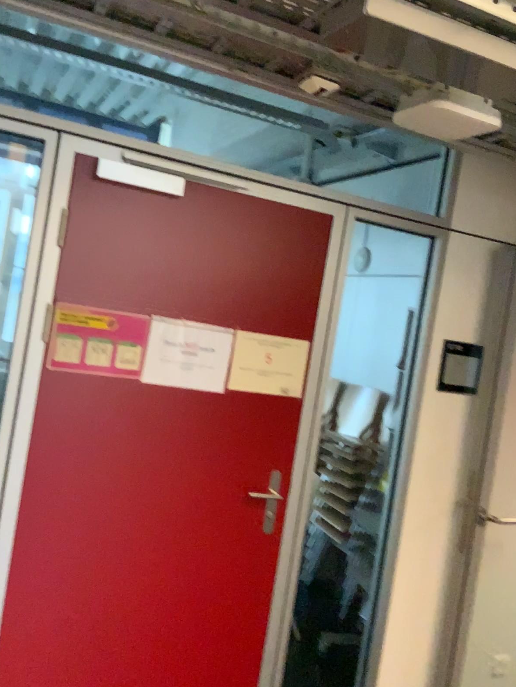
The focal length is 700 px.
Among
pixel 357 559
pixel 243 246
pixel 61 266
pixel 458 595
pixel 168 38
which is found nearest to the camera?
pixel 168 38

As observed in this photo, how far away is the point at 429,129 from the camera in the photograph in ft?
5.89

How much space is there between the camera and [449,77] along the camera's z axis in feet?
4.76

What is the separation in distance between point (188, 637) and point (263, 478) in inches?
23.7

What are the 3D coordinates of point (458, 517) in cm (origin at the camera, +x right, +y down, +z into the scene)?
(81, 70, 281)

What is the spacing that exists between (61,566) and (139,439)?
464mm

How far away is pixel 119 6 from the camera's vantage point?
5.07ft

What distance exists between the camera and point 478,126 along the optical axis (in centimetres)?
172

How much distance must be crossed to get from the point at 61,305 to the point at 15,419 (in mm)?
377

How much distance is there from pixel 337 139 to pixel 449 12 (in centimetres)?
286

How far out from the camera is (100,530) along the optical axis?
7.58 feet

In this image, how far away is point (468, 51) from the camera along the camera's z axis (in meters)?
1.33

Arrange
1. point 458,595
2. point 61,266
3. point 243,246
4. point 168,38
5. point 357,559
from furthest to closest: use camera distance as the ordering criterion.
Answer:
point 357,559, point 458,595, point 243,246, point 61,266, point 168,38

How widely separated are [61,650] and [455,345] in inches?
71.0

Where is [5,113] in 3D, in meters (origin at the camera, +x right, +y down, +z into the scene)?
(-0.77, -0.70, 2.12)

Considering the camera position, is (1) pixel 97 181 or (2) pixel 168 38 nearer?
(2) pixel 168 38

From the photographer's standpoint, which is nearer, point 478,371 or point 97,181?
point 97,181

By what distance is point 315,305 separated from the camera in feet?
8.34

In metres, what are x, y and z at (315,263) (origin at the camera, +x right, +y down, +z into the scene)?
(0.21, -0.29, 2.54)

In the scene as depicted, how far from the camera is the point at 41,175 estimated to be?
2.16 m

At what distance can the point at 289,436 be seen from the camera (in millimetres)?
2558

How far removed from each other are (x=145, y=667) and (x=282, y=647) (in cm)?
51

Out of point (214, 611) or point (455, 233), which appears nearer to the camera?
point (214, 611)
